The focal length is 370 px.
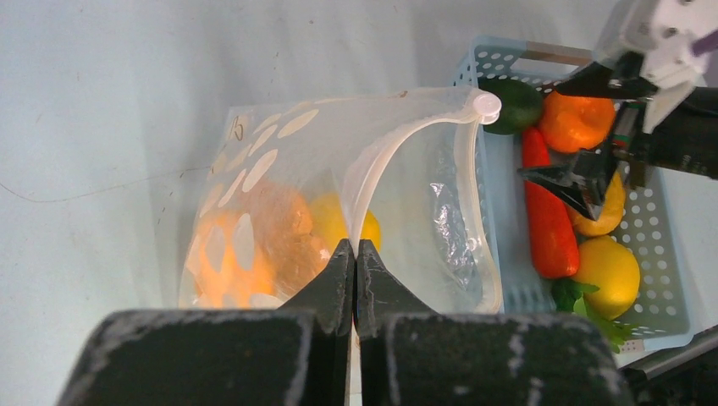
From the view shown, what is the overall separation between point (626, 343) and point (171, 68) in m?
0.493

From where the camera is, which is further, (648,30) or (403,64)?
(403,64)

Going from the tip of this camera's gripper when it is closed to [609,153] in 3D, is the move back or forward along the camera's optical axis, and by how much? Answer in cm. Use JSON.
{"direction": "forward", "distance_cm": 8.7}

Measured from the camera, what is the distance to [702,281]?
464 mm

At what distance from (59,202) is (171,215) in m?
0.086

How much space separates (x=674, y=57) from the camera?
181mm

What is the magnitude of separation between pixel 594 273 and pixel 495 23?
0.326m

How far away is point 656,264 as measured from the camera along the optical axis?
368 mm

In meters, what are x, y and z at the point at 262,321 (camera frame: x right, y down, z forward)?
(-0.009, 0.011, 0.034)

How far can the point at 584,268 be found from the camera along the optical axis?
1.227 feet

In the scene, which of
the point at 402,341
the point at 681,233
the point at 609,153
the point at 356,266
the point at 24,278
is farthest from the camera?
the point at 681,233

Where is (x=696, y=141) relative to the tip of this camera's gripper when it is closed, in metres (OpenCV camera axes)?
(0.216, -0.059, 0.082)

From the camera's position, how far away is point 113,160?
317 mm

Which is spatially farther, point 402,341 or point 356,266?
point 356,266

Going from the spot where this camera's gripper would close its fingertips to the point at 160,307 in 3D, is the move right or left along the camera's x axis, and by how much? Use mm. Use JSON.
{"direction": "left", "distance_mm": 167}

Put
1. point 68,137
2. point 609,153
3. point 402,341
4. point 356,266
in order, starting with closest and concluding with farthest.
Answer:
1. point 402,341
2. point 356,266
3. point 609,153
4. point 68,137

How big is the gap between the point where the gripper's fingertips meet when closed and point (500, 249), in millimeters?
291

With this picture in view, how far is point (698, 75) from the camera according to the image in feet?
0.606

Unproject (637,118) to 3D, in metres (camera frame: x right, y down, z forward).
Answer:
(0.175, -0.054, 0.229)

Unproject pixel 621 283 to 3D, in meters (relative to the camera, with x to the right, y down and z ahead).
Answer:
(0.259, 0.080, 0.359)

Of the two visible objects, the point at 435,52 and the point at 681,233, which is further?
the point at 681,233

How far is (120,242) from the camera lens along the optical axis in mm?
305

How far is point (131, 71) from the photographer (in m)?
0.336

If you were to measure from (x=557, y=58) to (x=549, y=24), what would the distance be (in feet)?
0.522

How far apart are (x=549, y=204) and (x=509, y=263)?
7.6cm

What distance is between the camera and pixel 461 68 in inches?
14.65

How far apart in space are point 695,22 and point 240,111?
1.100 feet
